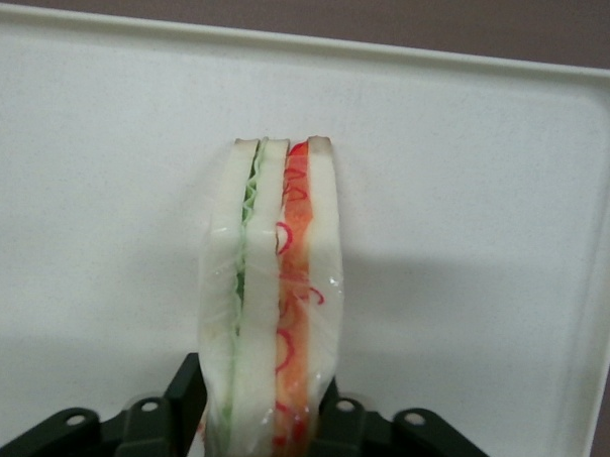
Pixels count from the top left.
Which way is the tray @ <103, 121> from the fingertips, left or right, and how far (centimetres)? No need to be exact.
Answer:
8 centimetres left
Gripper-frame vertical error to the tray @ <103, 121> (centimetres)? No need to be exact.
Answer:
11 centimetres up
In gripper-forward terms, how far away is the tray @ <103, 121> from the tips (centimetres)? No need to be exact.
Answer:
4 centimetres
